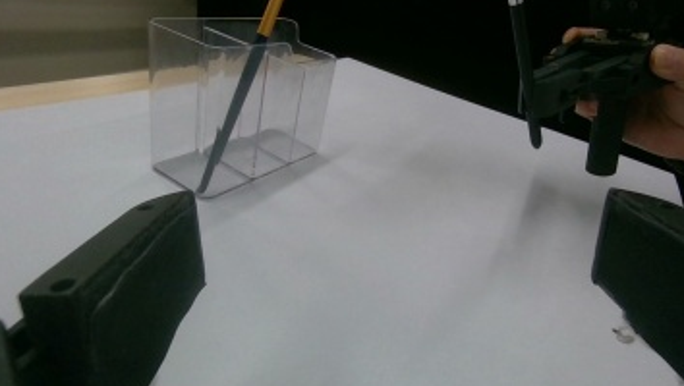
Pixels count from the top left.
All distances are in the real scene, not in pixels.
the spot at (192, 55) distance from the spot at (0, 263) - 13.8 cm
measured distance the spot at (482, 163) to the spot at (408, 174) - 10.4 cm
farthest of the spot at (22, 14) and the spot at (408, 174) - The spot at (22, 14)
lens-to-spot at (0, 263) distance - 20.2 cm
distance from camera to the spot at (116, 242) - 6.8 cm
